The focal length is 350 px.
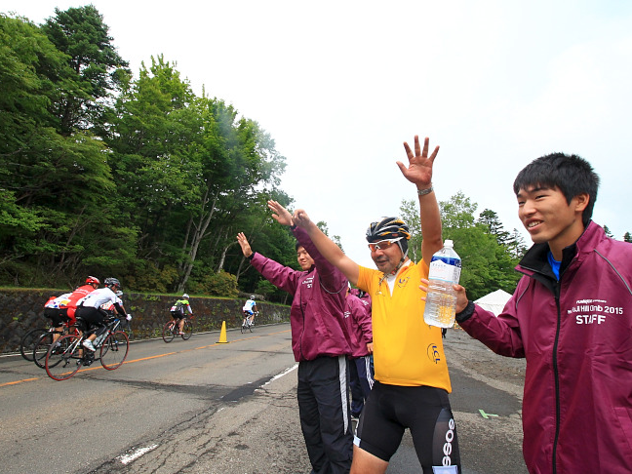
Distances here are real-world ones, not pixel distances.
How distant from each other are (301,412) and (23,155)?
16667 millimetres

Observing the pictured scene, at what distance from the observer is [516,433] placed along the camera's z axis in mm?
4545

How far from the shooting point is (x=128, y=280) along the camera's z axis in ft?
69.7

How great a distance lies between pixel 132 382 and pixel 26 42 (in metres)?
12.6

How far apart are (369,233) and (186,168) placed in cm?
2255

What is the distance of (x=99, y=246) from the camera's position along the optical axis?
17.9 metres

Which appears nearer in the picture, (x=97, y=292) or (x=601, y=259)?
(x=601, y=259)

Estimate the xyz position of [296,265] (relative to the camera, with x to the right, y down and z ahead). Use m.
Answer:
(-2.85, 4.11, 49.85)

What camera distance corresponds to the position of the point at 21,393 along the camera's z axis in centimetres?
557

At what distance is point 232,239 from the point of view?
34094 mm

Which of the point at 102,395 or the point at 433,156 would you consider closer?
the point at 433,156

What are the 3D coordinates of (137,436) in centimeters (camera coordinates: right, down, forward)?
(-199, 222, 392)

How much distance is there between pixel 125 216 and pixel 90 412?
16471mm

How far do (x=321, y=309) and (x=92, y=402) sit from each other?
4.45 metres

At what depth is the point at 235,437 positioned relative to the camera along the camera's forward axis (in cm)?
396

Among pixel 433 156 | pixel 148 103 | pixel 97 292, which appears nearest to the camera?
pixel 433 156

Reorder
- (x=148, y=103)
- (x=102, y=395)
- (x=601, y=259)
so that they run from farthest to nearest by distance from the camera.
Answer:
(x=148, y=103), (x=102, y=395), (x=601, y=259)

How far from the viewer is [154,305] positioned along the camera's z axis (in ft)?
55.3

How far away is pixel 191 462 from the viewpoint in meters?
3.28

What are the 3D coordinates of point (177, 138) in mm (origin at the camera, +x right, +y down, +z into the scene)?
(-8914, -6287, 22509)

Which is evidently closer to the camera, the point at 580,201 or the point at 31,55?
the point at 580,201

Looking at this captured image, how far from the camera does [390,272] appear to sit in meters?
2.42

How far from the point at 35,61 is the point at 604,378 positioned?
18.0m
